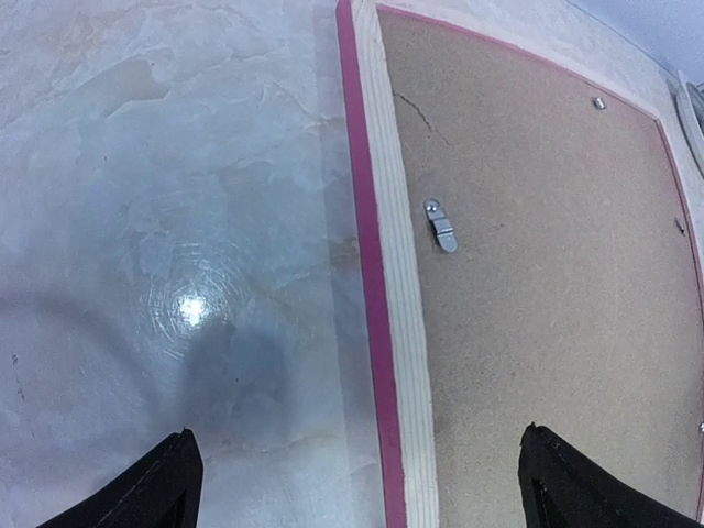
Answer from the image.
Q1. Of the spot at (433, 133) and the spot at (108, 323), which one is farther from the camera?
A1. The spot at (433, 133).

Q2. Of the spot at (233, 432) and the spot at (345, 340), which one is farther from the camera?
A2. The spot at (345, 340).

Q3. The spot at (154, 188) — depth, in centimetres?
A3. Approximately 13.4 centimeters.

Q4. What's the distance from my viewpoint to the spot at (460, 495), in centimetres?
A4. Approximately 13.9 centimeters.

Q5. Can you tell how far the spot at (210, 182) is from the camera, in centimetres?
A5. Approximately 14.2 centimeters.

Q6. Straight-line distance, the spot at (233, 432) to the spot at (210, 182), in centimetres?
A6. Approximately 9.5 centimeters.

